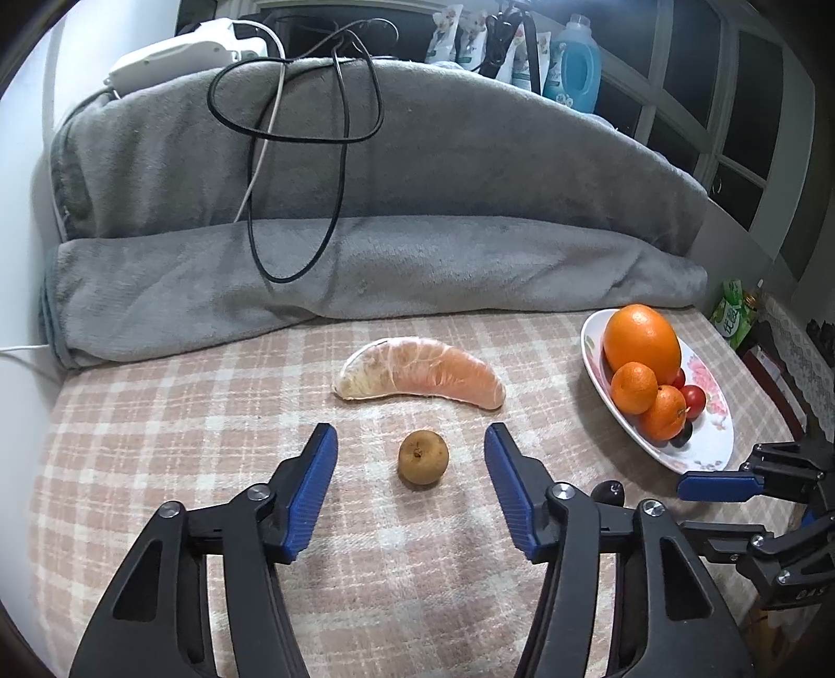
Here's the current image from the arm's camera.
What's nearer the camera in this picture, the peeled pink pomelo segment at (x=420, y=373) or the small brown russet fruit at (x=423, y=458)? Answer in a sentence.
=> Of the peeled pink pomelo segment at (x=420, y=373) and the small brown russet fruit at (x=423, y=458), the one in front from the camera's view is the small brown russet fruit.
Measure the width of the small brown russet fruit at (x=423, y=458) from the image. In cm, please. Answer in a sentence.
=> The breadth of the small brown russet fruit at (x=423, y=458) is about 2.5 cm.
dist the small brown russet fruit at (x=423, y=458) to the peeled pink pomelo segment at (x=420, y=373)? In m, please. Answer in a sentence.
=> The 3D distance between the small brown russet fruit at (x=423, y=458) and the peeled pink pomelo segment at (x=420, y=373) comes to 0.065 m.
